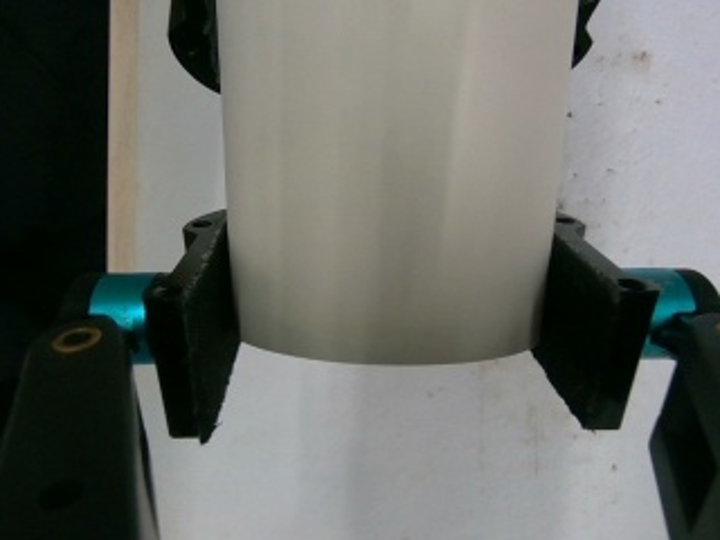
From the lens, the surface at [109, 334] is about 6.6cm away.
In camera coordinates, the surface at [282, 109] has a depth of 7.3cm.
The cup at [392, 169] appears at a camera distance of 7.2cm.
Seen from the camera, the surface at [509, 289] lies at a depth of 8.1cm.
